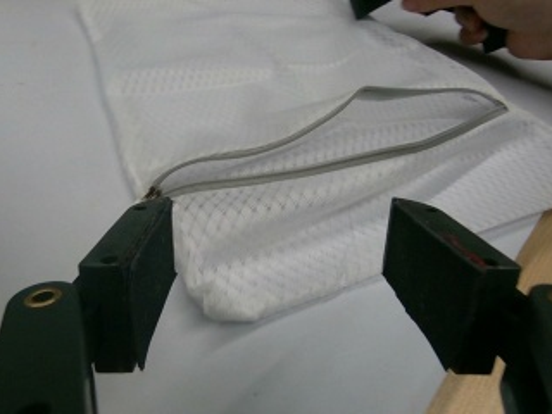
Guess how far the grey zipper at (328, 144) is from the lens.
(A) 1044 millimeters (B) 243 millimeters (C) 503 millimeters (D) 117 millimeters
(B) 243 millimeters
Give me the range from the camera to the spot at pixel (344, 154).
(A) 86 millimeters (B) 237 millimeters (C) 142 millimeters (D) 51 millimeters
(B) 237 millimeters
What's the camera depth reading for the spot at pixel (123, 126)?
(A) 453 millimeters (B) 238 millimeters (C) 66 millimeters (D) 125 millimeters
(B) 238 millimeters
